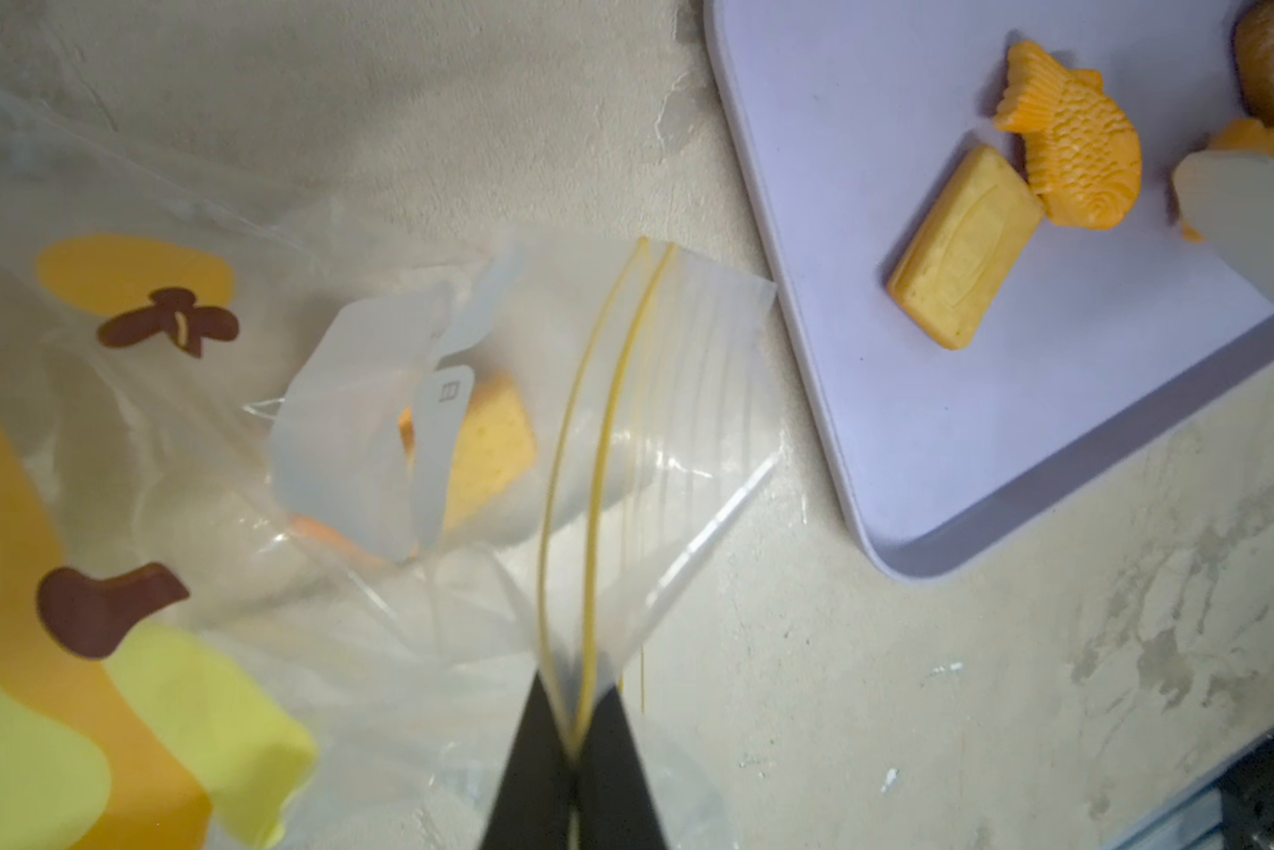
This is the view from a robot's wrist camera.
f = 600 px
<question>please estimate depth for the yellow zip strip at [589, 684]</question>
<answer>The yellow zip strip at [589, 684] sits 84 millimetres from the camera.</answer>
<question>In this picture, how far from the camera is the fish cookie at [1071, 125]?</question>
<answer>The range from the camera to the fish cookie at [1071, 125] is 195 millimetres.</answer>
<question>Can you estimate how long the fish cookie at [1071, 125] is?</question>
<answer>Taking its longest dimension, the fish cookie at [1071, 125] measures about 66 millimetres.</answer>
